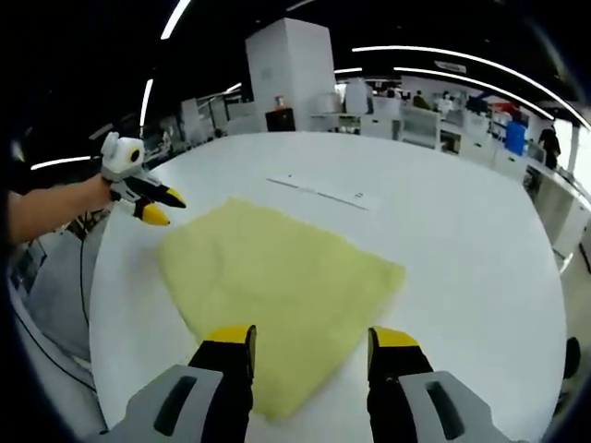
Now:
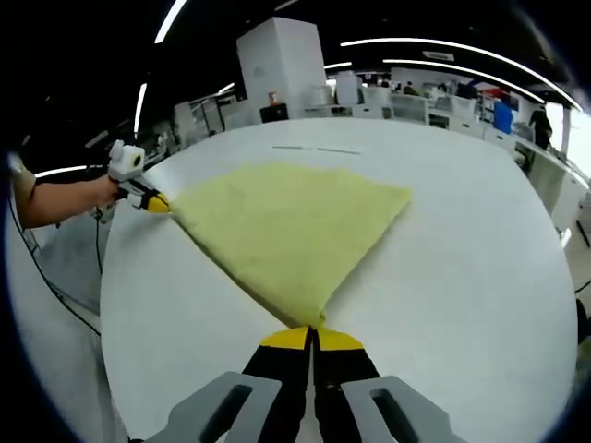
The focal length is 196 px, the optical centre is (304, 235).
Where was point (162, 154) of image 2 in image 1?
[166, 151]
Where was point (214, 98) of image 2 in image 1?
[222, 96]
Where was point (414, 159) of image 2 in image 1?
[433, 224]
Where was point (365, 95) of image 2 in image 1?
[374, 105]
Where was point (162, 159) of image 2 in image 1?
[165, 157]
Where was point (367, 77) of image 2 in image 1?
[377, 84]
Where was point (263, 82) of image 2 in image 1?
[271, 85]
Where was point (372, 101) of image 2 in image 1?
[382, 112]
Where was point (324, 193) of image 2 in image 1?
[312, 303]
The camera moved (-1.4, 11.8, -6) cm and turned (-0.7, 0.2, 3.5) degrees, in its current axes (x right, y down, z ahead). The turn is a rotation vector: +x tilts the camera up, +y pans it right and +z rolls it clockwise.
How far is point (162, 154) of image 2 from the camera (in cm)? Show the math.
In image 1: (166, 151)
Lens distortion: too large to triangulate
Depth ≈ 398.8 cm
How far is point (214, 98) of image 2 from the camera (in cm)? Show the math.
In image 1: (222, 96)
Lens distortion: too large to triangulate
Depth ≈ 414.9 cm
